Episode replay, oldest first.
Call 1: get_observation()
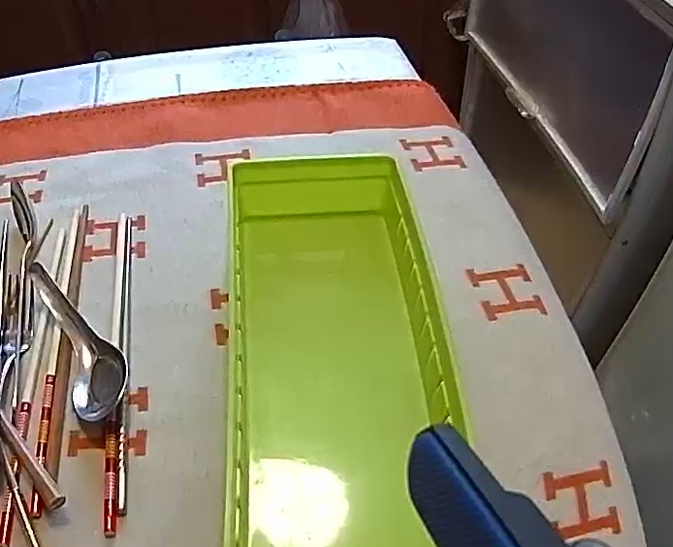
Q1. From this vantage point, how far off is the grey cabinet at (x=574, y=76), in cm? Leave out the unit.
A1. 82.2

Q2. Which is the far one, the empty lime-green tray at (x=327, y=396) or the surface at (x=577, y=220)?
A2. surface at (x=577, y=220)

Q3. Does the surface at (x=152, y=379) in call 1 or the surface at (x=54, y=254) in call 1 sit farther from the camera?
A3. surface at (x=54, y=254) in call 1

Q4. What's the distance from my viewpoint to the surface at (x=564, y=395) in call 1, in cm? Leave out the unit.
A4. 34.5

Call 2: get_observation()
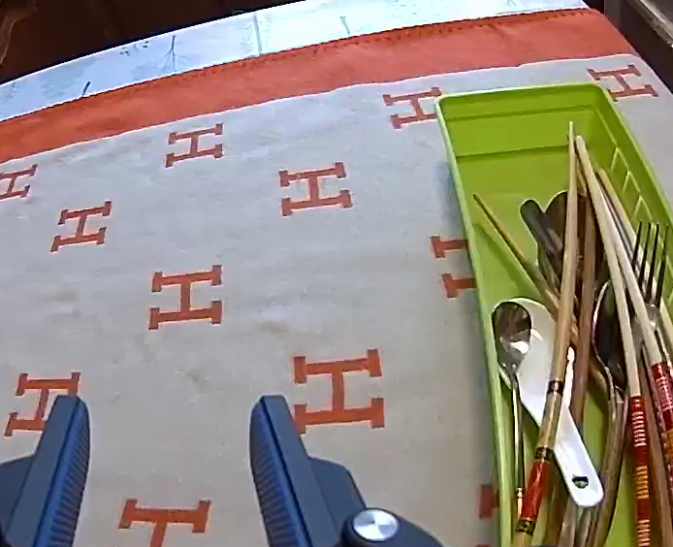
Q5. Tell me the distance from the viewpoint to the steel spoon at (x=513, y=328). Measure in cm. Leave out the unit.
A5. 28.9

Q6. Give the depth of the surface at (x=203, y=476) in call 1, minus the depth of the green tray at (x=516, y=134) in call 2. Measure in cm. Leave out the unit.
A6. -8.0

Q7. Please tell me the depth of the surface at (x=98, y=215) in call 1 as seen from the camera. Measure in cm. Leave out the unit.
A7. 42.3

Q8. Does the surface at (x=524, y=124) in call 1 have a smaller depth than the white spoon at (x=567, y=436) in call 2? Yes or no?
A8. no

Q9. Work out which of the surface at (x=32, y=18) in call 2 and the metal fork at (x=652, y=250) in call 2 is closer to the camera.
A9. metal fork at (x=652, y=250) in call 2

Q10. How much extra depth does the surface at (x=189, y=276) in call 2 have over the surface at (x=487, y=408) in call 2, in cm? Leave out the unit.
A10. 7.9

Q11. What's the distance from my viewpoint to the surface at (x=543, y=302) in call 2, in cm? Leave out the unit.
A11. 30.2

